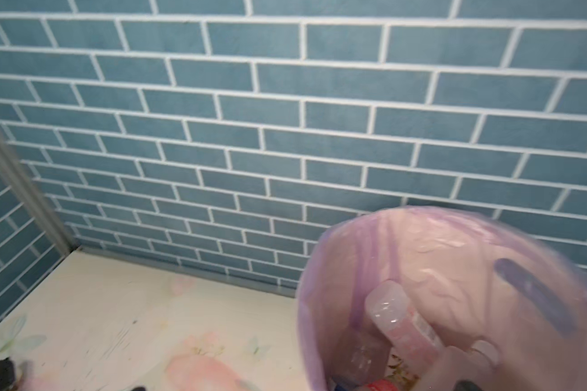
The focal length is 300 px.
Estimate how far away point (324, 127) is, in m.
0.41
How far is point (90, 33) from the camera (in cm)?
40.7
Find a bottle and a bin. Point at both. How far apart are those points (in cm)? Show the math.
Bottle: pixel (390, 311), depth ≈ 38.4 cm
Bin: pixel (571, 382), depth ≈ 28.0 cm
Gap in the image plane ≈ 13.8 cm
Depth gap = 38.4 - 28.0 = 10.4 cm
Straight-line distance = √(gap in the image plane² + depth gap²) = √(13.8² + 10.4²) = 17.3 cm
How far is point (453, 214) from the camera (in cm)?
34.3
